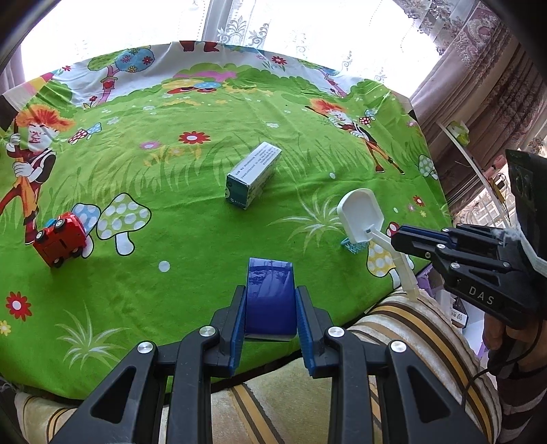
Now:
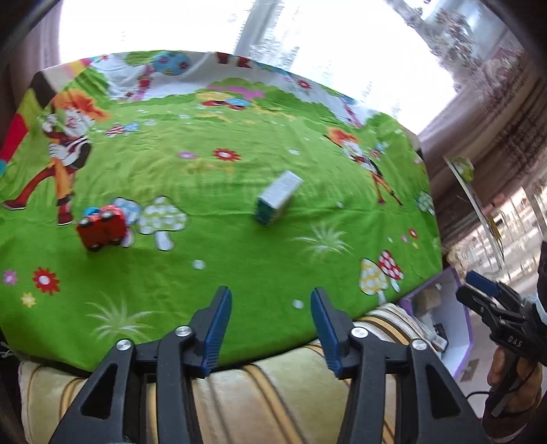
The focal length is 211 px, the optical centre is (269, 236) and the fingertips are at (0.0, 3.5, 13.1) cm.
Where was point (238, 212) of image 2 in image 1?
[208, 198]
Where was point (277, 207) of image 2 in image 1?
[252, 184]
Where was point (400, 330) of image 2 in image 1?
[423, 316]
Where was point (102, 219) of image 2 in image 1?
[55, 229]
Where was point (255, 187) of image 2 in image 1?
[229, 167]
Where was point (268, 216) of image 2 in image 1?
[244, 196]
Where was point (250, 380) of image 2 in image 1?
[234, 400]
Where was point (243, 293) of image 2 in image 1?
[223, 295]
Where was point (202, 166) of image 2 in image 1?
[167, 154]
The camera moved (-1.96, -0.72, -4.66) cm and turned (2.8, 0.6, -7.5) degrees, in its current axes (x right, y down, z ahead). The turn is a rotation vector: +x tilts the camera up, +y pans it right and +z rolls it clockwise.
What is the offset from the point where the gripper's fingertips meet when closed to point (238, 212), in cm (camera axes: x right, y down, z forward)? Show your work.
In image 1: (208, 198)
Lens distortion: small
With the camera's turn undone = (208, 198) rotated by (-2.8, -0.6, 7.5) degrees = (211, 201)
Disparity in x = 211 - 238 = -27 px
Pixels from centre = 211 - 269 = -58 px
Depth = (focal length × move right - pixels from centre × move ahead) / disparity = (211 × (-1.96) - (-58) × (-4.66)) / (-27) = (-413.56 - 270.28) / (-27) = -683.84 / (-27) = 25.3 cm
Right of the camera = (x - centre x) × depth / focal length = (238 - 269) × 25.3 / 211 = -3.7 cm
Down from the camera = (y - centre y) × depth / focal length = (212 - 236) × 25.3 / 211 = -2.9 cm
From the fingertips = (right, down, depth) - fingertips = (-3.7, -2.9, 25.3) - (0.0, 3.5, 13.1) = (-3.7, -6.4, 12.2) cm
Between the fingers? no
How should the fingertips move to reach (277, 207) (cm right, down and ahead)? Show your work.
In image 1: (252, 184)
Lens distortion: small
With the camera's turn undone = (252, 184) rotated by (-2.8, -0.6, 7.5) degrees = (256, 193)
Disparity in x = 256 - 277 = -21 px
Pixels from centre = 256 - 269 = -13 px
Depth = (focal length × move right - pixels from centre × move ahead) / disparity = (211 × (-1.96) - (-13) × (-4.66)) / (-21) = (-413.56 - 60.58) / (-21) = -474.14 / (-21) = 22.6 cm
Right of the camera = (x - centre x) × depth / focal length = (277 - 269) × 22.6 / 211 = 0.9 cm
Down from the camera = (y - centre y) × depth / focal length = (207 - 236) × 22.6 / 211 = -3.1 cm
From the fingertips = (right, down, depth) - fingertips = (0.9, -3.1, 22.6) - (0.0, 3.5, 13.1) = (0.9, -6.6, 9.5) cm
Between the fingers? no
